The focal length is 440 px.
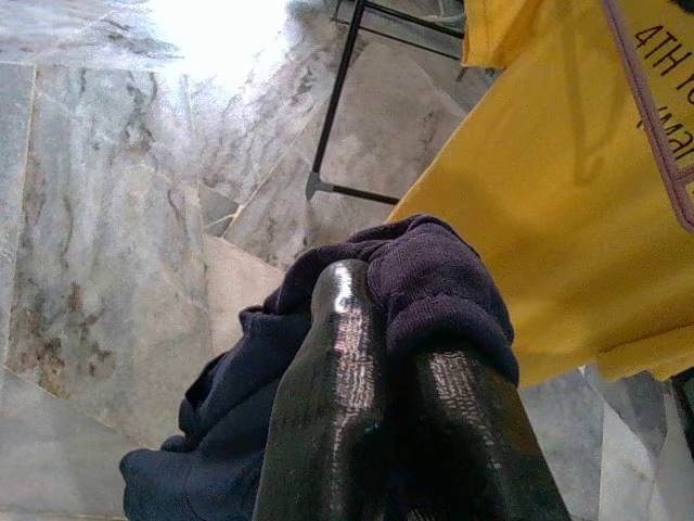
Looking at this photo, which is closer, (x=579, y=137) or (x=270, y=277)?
(x=579, y=137)

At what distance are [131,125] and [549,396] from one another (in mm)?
1070

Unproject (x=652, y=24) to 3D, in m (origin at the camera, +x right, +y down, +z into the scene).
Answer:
(0.249, -0.198, 0.369)

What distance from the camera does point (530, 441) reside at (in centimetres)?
5.8

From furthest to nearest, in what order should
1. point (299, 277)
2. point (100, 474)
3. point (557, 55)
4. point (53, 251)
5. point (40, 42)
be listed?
1. point (40, 42)
2. point (53, 251)
3. point (100, 474)
4. point (557, 55)
5. point (299, 277)

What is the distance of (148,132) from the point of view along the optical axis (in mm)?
924

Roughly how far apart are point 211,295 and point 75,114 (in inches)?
18.90

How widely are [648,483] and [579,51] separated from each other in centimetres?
96.5

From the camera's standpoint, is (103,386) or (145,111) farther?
(145,111)

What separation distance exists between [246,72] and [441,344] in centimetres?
118.5

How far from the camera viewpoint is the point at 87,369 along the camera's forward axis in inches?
26.99

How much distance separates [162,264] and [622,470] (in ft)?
3.406

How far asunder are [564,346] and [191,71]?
39.03 inches

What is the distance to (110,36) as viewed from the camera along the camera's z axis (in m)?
1.016

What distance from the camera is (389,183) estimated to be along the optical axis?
109.0 cm

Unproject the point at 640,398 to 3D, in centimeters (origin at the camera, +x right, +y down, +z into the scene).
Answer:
(68.4, 32.9, 105.4)

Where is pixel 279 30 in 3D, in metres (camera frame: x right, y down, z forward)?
(-0.207, -0.641, 1.225)

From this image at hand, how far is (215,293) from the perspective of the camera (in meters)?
0.811

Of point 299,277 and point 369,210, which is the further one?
point 369,210

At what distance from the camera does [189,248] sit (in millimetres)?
835

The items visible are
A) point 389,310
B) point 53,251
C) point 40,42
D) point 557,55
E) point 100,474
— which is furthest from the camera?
point 40,42

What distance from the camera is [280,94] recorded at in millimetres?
1107

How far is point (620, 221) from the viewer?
0.451 metres
